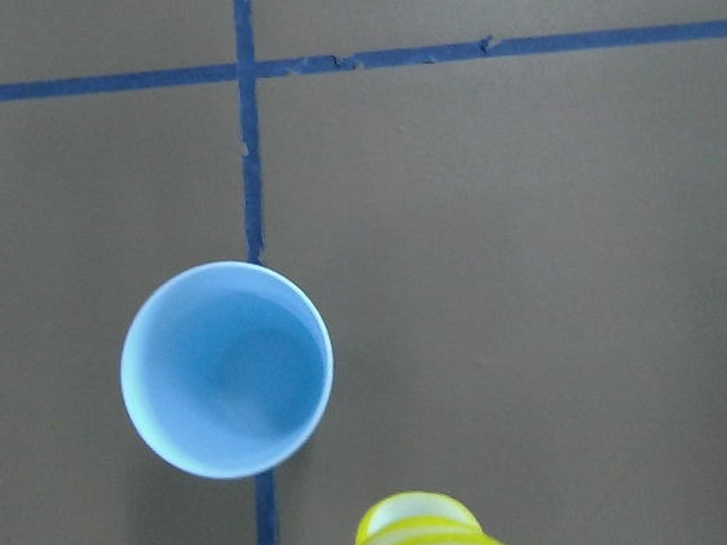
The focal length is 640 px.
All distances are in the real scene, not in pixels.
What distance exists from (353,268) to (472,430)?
0.323 ft

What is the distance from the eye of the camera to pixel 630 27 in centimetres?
34.4

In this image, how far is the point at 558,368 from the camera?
0.310 meters

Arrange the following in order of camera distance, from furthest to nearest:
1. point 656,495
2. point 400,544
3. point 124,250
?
1. point 124,250
2. point 656,495
3. point 400,544

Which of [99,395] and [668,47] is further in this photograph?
[668,47]

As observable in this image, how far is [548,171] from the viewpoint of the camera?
33.0 cm

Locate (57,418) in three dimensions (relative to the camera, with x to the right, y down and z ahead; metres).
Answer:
(-0.150, 0.072, 0.315)

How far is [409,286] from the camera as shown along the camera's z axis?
0.321m

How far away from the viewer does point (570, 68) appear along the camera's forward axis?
0.341 metres

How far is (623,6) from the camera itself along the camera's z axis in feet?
1.137

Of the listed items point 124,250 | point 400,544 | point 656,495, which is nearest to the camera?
point 400,544

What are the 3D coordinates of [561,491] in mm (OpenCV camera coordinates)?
(93, 103, 299)

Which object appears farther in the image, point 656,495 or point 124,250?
point 124,250

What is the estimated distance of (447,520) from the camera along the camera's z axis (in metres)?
0.152

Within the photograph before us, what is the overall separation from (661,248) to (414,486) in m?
0.169

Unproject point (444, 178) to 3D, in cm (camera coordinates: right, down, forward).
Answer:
(4.2, -4.9, 33.2)

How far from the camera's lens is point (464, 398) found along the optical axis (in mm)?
309

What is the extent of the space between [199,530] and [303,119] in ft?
0.693

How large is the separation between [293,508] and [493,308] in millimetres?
136

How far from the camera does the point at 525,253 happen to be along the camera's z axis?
1.057 feet

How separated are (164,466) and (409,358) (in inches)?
5.10

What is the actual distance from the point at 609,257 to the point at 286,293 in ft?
0.551

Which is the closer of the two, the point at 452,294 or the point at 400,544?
the point at 400,544
